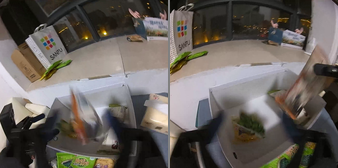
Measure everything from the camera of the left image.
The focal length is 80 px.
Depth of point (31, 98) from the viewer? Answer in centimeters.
approximately 78.2 centimeters

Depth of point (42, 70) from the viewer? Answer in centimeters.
approximately 67.0 centimeters

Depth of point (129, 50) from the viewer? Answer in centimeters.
approximately 32.3 centimeters

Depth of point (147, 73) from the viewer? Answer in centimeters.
approximately 19.9 centimeters

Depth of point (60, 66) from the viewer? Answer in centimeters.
approximately 54.8 centimeters

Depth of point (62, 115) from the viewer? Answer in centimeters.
approximately 33.3 centimeters

